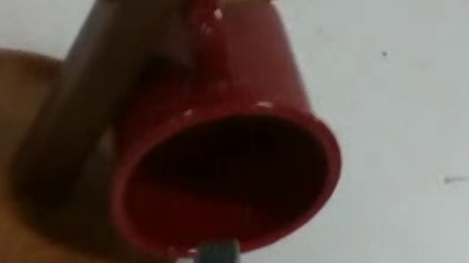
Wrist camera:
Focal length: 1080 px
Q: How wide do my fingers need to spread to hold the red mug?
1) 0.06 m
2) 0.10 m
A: 2
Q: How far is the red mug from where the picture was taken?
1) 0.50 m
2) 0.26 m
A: 1
